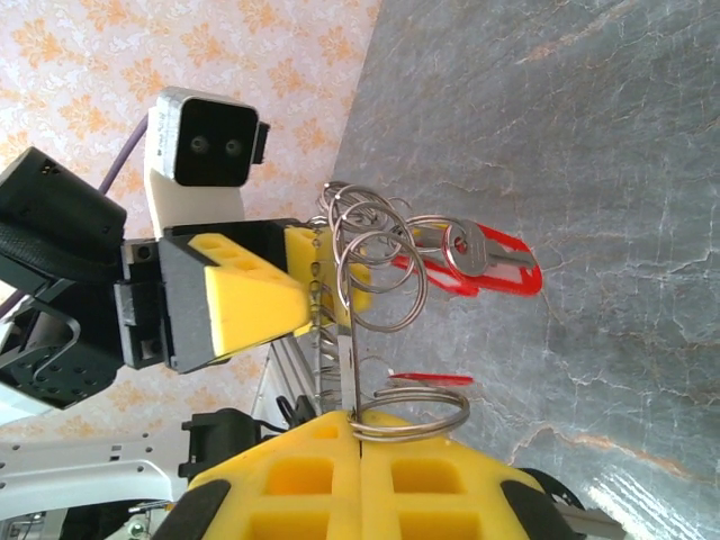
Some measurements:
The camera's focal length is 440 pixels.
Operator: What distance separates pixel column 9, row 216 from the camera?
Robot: About 20.6 centimeters
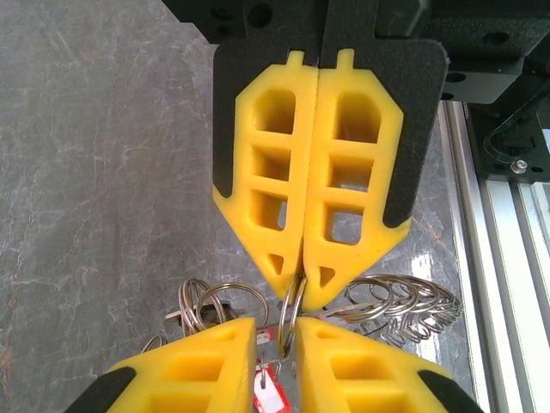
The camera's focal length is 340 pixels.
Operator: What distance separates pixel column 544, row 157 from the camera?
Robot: About 33.1 centimeters
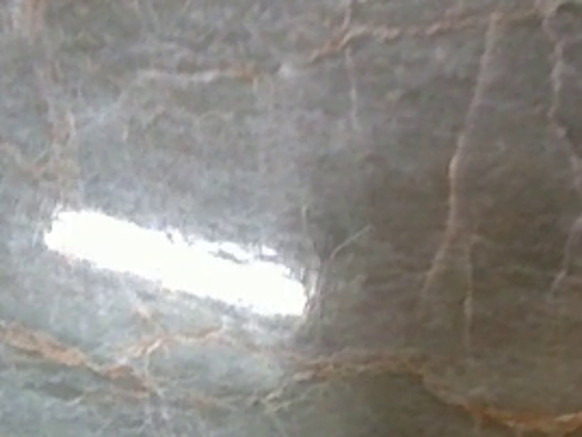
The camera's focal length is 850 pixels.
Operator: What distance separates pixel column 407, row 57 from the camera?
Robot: About 7.5 centimeters
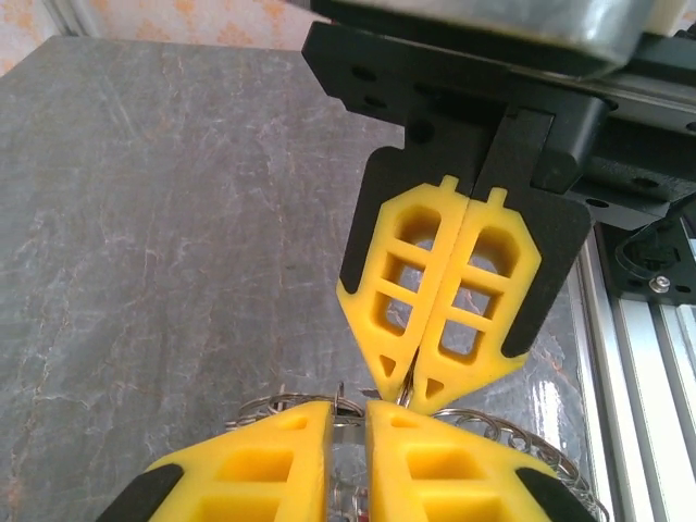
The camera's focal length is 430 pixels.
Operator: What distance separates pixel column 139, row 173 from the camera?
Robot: About 44.8 centimeters
